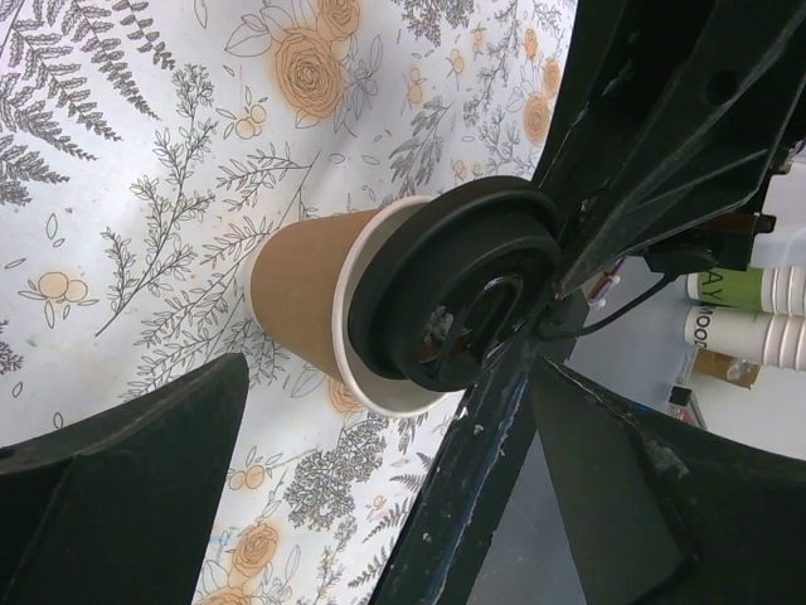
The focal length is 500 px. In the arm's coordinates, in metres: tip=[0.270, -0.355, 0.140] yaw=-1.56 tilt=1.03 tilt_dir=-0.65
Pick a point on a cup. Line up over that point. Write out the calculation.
Cup: pixel (306, 270)
Where the gripper would land: (333, 352)
Gap right in the picture ≈ 0.010 m, ignoring height (the point only appears left of the landing spot because of the viewpoint)
Gap up in the picture ≈ 0.026 m
Picture right, in the arm's axes = (cos(yaw), sin(yaw)) = (cos(-1.56), sin(-1.56)) = (0.011, -1.000)
Picture up, in the arm's axes = (-sin(yaw), cos(yaw)) = (1.000, 0.011)
Move = gap right × picture right + gap up × picture up = 0.010 × (0.011, -1.000) + 0.026 × (1.000, 0.011) = (0.026, -0.010) m
Target = tip + move = (0.270, -0.355) + (0.026, -0.010) = (0.296, -0.365) m
Length of the move = √(0.026² + (-0.010)²) = 0.028 m
Lined up before moving (within 0.02 m)? 0.028 ≥ 0.02, so no
